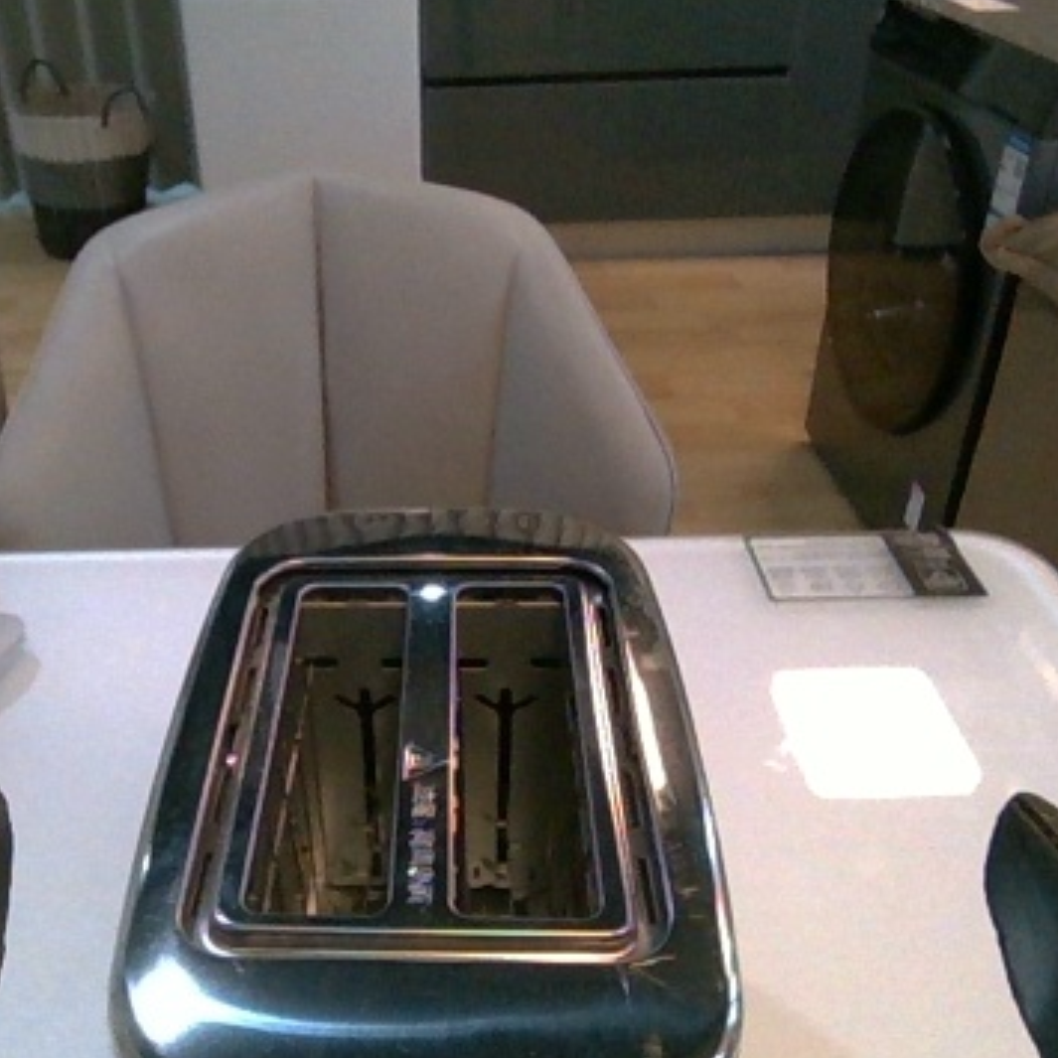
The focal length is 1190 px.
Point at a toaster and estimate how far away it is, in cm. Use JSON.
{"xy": [430, 1008], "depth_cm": 27.2}
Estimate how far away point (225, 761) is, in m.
0.348
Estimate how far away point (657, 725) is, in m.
0.352
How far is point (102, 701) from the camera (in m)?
0.664
